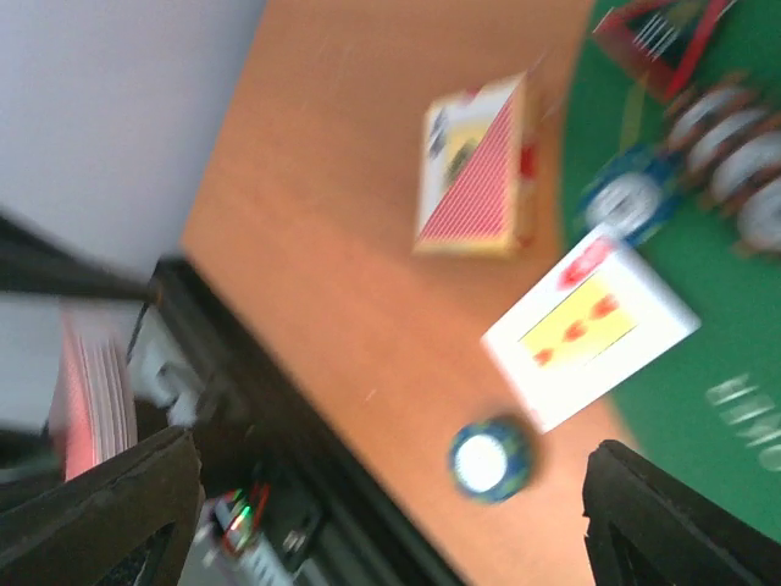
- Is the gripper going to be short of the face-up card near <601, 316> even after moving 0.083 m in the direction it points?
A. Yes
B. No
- A
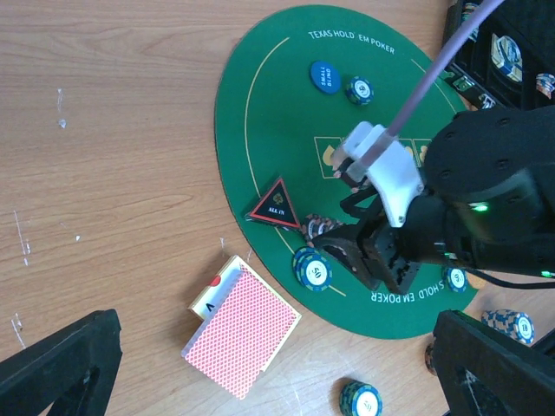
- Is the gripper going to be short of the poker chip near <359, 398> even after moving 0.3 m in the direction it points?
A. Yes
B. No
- B
